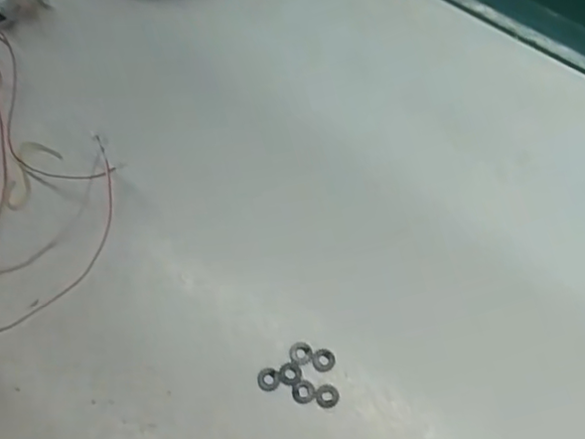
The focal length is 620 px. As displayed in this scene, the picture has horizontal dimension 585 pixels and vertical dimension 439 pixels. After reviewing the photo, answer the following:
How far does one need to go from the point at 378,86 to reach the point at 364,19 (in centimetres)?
4.0

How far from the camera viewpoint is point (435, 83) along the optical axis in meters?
0.371

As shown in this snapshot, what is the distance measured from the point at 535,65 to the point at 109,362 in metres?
0.286

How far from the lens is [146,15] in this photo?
37.6 centimetres

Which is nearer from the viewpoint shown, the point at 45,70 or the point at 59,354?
the point at 59,354

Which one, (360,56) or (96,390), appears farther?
(360,56)

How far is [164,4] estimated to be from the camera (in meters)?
0.376

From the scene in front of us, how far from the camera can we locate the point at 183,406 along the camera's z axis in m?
0.284

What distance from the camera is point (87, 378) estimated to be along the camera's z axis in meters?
0.287

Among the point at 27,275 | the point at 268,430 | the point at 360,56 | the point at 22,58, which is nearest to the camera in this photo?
the point at 268,430

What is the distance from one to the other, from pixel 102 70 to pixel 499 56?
0.789ft

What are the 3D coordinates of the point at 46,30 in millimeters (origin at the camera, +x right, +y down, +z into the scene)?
(-152, -117, 381)

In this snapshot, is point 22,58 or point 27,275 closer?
point 27,275

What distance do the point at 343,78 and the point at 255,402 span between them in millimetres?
188

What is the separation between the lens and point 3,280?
30.9 cm

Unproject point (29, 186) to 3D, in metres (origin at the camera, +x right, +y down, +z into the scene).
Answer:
(-0.141, -0.018, 0.330)

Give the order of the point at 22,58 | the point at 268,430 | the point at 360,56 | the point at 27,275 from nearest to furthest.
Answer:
the point at 268,430 < the point at 27,275 < the point at 360,56 < the point at 22,58

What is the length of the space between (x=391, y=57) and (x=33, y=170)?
0.689ft

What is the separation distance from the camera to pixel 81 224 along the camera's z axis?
0.320 meters

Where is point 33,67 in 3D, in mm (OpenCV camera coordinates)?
(-164, -97, 390)

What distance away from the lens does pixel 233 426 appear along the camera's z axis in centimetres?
27.9

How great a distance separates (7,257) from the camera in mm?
315

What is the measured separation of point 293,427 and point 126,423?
0.250 ft
